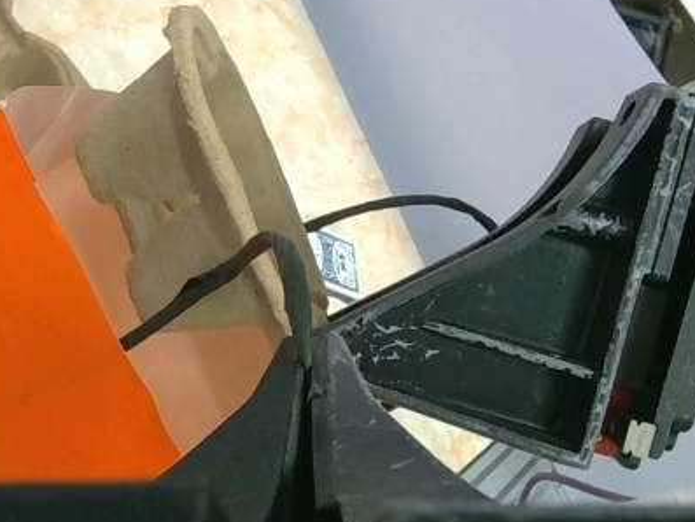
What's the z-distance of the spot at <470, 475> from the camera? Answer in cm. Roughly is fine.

80

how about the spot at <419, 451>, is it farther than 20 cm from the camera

no

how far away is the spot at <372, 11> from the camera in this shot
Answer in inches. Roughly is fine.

37

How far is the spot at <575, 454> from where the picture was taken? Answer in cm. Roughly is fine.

20

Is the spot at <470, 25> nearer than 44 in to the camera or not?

yes

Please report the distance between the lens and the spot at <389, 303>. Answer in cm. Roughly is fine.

21

